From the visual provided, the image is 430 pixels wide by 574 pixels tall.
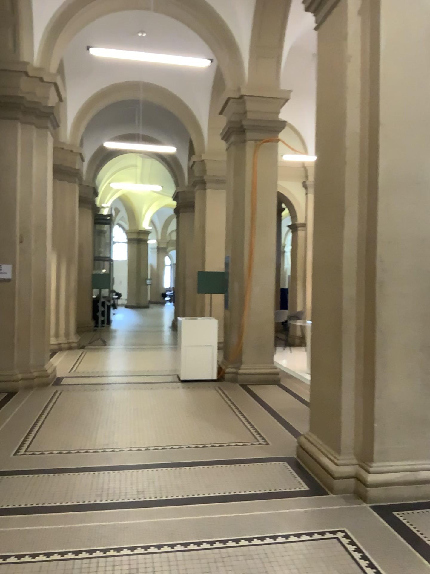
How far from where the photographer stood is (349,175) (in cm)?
386

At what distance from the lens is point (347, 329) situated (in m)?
3.87

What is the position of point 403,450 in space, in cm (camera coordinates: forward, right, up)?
(368, 144, -127)

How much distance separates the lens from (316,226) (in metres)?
4.21

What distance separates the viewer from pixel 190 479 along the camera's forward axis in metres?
3.86

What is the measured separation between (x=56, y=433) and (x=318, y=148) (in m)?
3.68

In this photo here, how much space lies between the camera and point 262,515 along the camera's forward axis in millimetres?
3285

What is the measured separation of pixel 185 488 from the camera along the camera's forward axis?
3.70 metres

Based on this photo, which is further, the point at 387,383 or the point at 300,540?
the point at 387,383

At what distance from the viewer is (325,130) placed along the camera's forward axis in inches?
160

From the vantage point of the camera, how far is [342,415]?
12.7 ft

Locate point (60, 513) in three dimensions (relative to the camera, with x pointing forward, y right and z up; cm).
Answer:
(327, -106, -155)

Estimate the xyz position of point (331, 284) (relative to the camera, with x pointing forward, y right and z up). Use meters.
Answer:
(4.07, 0.98, 0.00)

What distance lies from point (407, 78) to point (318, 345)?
2219 mm

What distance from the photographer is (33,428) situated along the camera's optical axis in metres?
4.88

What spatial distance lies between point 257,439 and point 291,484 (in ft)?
3.19

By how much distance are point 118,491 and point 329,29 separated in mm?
4087

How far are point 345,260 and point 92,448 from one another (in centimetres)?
284

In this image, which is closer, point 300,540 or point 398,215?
point 300,540

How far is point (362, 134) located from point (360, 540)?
2.89 m
